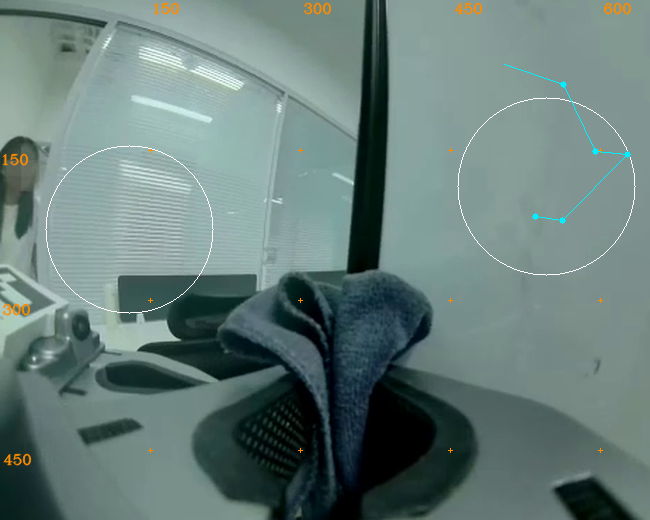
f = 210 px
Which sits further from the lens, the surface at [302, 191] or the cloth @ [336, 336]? The surface at [302, 191] is more distant.
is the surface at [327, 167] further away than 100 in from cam No.
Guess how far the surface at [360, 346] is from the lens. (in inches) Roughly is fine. Around 3 in.
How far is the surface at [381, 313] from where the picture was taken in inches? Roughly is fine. 3 in from the camera.
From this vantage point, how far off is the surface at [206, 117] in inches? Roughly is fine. It's roughly 42 in from the lens.
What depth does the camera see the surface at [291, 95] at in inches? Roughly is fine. I'd say 55 in.
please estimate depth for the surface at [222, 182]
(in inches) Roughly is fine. Somewhere near 47 in.
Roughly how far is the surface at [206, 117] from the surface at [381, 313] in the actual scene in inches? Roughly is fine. Looks like 60 in.
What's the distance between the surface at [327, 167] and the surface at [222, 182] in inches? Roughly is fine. Best guess: 37 in.
